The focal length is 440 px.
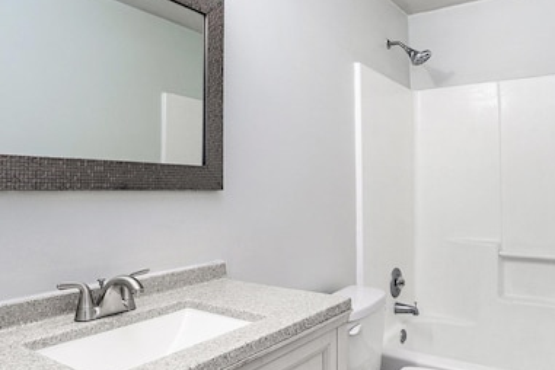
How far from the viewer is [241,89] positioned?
161 centimetres

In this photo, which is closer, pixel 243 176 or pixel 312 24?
pixel 243 176

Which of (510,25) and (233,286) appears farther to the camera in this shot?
(510,25)

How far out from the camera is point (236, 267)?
62.2 inches

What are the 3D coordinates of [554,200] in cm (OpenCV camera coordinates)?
(161, 9, 242)

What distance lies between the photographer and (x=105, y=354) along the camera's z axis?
1055 mm

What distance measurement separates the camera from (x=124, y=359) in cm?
108

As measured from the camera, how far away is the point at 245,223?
5.32ft

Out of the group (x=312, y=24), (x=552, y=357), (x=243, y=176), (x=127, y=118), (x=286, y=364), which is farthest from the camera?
(x=552, y=357)

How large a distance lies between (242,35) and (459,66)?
1792 mm

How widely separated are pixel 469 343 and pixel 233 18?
7.39 feet

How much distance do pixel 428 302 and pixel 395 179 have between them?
0.84 metres

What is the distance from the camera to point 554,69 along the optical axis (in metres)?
2.48

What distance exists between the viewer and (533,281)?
2.48 m

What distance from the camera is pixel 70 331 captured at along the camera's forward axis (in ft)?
3.30

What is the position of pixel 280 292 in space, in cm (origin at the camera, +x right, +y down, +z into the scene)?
(1, 31, 128)

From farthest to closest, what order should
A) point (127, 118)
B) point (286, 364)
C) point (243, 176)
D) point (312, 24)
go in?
point (312, 24) > point (243, 176) > point (127, 118) > point (286, 364)

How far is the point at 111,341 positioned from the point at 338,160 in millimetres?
1382

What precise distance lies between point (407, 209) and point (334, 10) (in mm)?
1318

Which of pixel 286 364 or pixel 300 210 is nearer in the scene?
pixel 286 364

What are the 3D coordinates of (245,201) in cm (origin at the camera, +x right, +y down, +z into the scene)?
(-11, 6, 162)

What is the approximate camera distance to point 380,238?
246 centimetres

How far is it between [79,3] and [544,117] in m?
2.43
